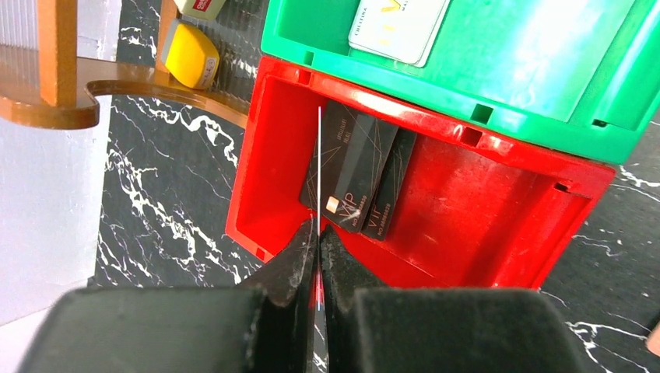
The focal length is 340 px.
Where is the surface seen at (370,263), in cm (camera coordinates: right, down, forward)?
(3.2, 5.1, 23.3)

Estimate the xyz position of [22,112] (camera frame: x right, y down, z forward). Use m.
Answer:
(-0.137, -0.035, 0.151)

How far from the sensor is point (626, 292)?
0.178m

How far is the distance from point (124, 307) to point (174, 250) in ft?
1.371

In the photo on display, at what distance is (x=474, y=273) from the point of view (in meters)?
0.212

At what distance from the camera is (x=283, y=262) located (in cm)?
9.8

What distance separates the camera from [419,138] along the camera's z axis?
0.223 metres

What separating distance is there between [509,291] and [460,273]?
0.208m

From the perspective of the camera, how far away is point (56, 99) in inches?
6.19

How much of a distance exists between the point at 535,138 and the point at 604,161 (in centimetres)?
4.3

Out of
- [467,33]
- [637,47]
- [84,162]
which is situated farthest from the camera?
[84,162]

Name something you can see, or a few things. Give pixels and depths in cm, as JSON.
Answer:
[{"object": "pale card", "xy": [397, 27], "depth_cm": 21.3}]

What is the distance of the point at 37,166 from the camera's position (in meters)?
0.432

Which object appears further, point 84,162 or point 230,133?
point 84,162

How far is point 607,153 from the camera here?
0.140 m

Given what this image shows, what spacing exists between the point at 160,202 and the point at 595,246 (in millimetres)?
418

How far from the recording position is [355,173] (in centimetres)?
24.0

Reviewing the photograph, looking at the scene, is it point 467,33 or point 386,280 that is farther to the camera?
point 386,280
